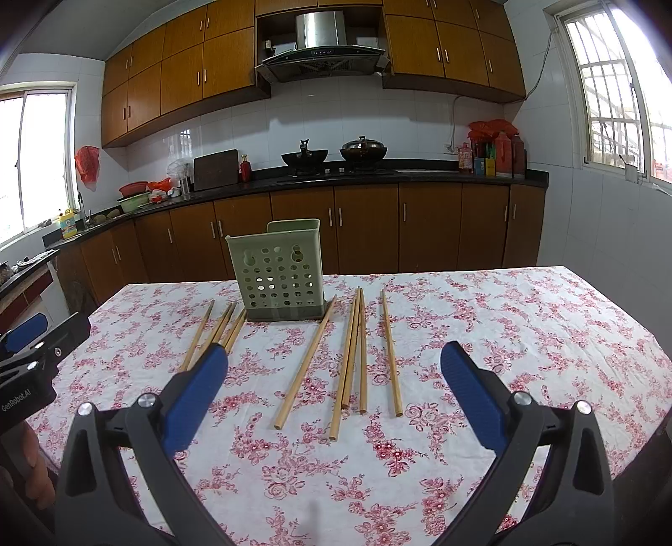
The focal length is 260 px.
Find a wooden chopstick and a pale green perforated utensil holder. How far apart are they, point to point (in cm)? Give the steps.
Wooden chopstick: pixel (290, 395), depth ≈ 25.0 cm
Pale green perforated utensil holder: pixel (278, 264), depth ≈ 35.0 cm
Difference in the image plane ≈ 14.5 cm
Depth difference = 35.0 − 25.0 = 10.0 cm
Distance = √(difference in the image plane² + depth difference²) = √(14.5² + 10.0²) = 17.6 cm
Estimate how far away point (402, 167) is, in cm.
183.8
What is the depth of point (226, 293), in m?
0.477
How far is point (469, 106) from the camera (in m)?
1.591
